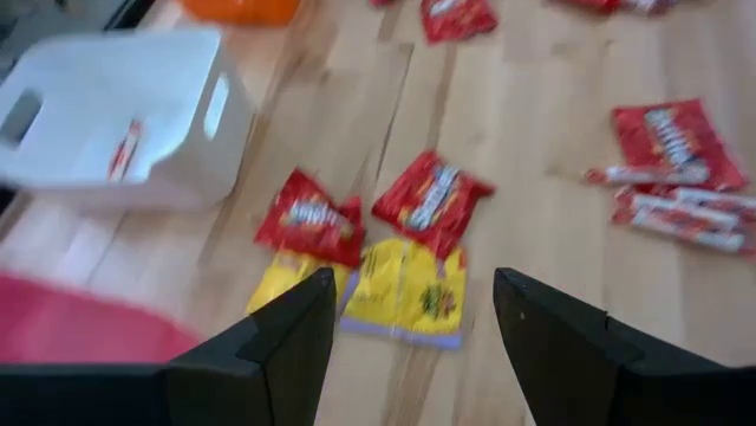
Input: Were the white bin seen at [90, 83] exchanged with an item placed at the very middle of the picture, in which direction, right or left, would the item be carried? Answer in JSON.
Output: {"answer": "left"}
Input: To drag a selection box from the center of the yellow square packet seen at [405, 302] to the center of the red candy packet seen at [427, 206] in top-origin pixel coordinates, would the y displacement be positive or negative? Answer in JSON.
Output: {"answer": "negative"}
